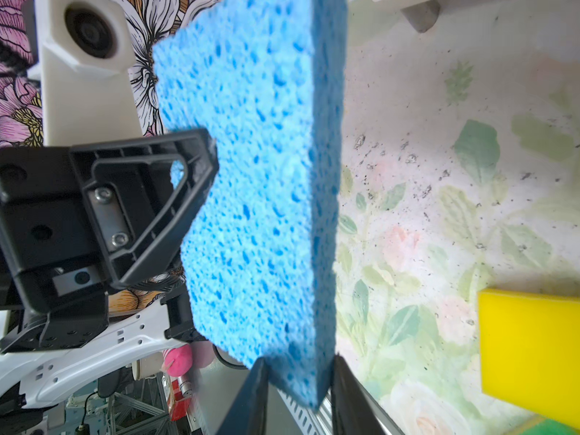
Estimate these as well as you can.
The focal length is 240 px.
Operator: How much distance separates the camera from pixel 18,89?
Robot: 15.9 in
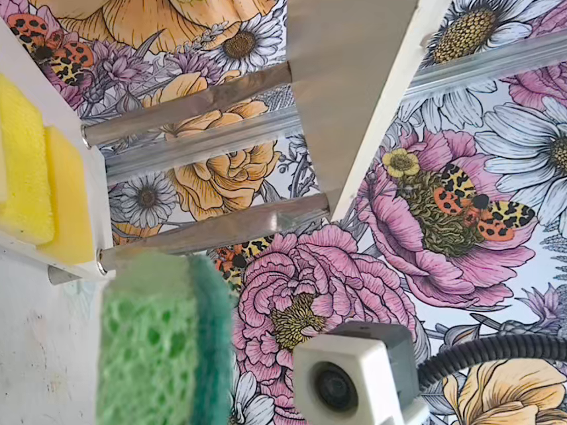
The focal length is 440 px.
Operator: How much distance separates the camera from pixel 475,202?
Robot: 35.0 in
